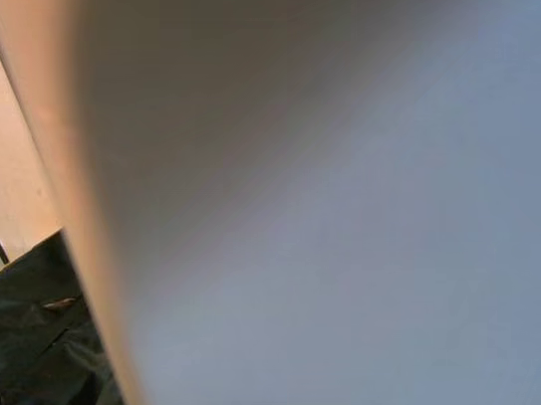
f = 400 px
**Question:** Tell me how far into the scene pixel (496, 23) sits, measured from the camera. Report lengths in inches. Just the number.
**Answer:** 1.7

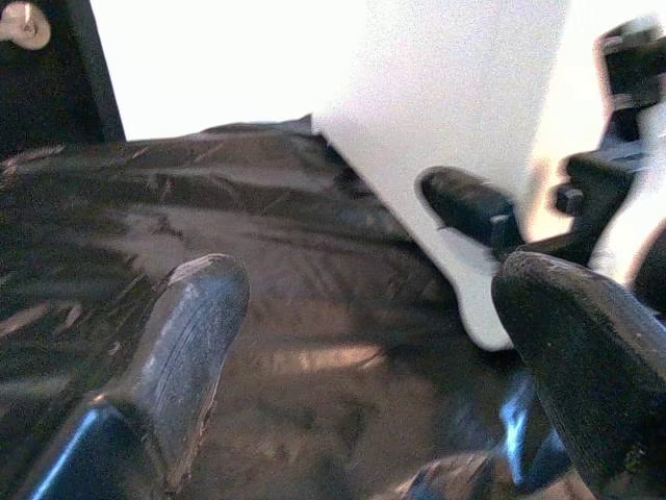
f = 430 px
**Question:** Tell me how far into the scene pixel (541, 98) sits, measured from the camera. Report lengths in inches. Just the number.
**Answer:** 7.6

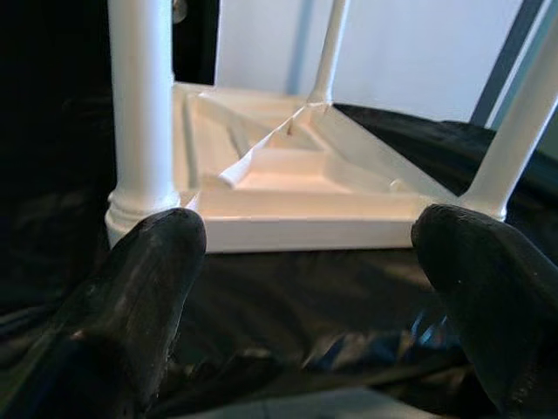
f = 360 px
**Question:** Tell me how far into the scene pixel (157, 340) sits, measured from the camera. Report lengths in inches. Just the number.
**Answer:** 2.7

